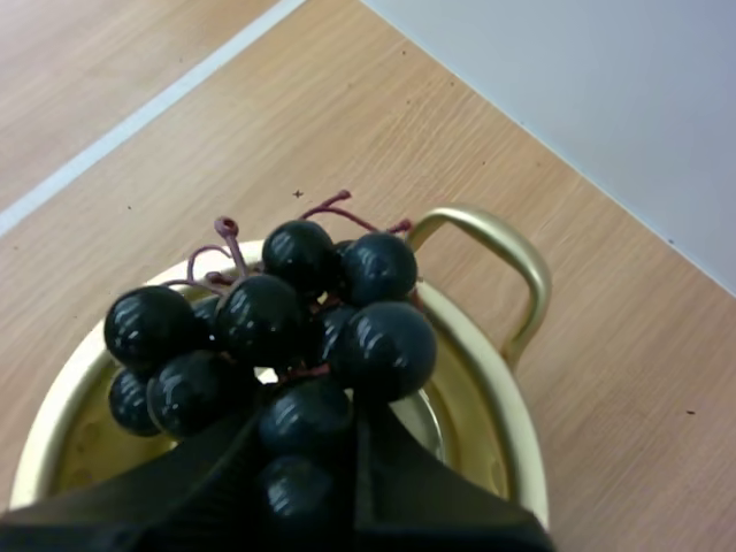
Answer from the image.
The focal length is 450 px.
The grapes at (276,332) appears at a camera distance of 10.4 cm.
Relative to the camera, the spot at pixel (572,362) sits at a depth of 21.0 cm.
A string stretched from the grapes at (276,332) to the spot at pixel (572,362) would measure 16.0 cm.
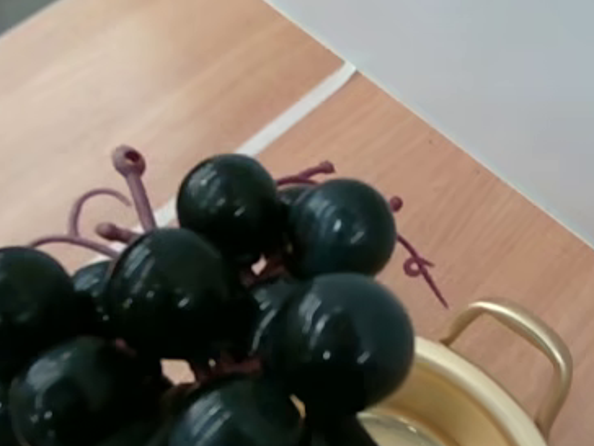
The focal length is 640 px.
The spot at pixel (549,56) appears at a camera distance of 28.1 cm.
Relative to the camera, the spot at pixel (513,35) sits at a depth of 29.1 cm.
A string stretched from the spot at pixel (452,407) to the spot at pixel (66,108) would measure 33.4 cm.
